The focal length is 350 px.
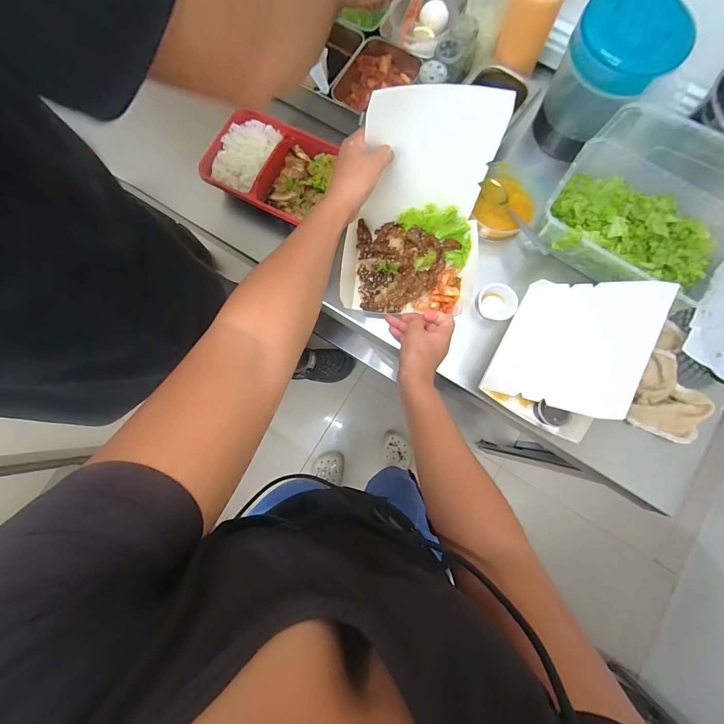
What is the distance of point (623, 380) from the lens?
350 millimetres

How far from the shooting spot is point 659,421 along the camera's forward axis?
0.482m

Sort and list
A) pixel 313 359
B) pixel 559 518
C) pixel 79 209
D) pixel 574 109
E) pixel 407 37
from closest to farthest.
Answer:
pixel 79 209
pixel 574 109
pixel 407 37
pixel 313 359
pixel 559 518

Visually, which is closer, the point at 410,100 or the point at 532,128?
the point at 410,100

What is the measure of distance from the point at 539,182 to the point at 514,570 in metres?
0.600

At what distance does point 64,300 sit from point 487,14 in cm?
66.5

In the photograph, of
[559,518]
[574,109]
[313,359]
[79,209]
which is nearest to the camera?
[79,209]

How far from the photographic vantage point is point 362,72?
1.861ft

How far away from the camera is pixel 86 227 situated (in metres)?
0.351

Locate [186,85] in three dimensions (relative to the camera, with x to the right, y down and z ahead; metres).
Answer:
(-0.109, -0.171, 0.216)

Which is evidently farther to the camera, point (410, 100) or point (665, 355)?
point (665, 355)

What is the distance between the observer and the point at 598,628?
4.090ft

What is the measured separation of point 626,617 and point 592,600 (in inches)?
4.45

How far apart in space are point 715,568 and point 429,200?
137.6cm

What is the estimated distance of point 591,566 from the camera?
1.313 metres

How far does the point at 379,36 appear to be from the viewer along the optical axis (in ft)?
1.796

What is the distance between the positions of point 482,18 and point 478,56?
4.2cm

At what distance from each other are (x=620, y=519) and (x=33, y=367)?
163.7 cm

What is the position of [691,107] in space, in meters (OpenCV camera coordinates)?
(0.459, -0.354, 0.487)

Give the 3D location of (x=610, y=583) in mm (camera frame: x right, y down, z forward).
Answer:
(890, 794, 1253)

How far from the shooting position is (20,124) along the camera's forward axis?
26.8 cm

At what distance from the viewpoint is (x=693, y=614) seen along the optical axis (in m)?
1.029

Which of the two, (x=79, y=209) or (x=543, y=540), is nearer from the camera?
(x=79, y=209)
